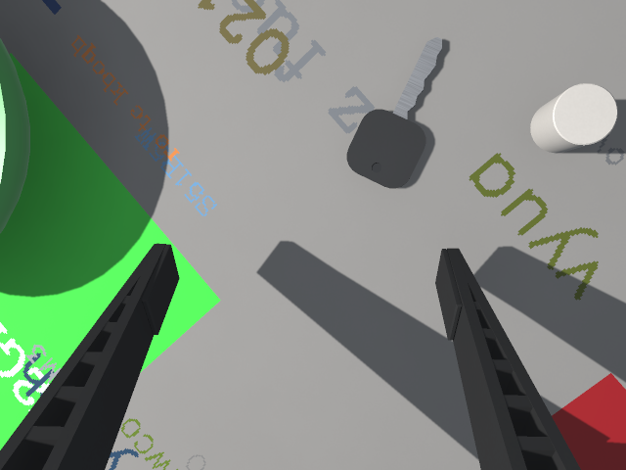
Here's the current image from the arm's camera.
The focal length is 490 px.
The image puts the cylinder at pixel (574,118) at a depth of 155 millimeters.
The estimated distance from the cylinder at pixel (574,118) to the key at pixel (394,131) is 64 millimeters.
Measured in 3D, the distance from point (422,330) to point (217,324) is 88 millimeters.
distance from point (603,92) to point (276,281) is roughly 139 millimeters
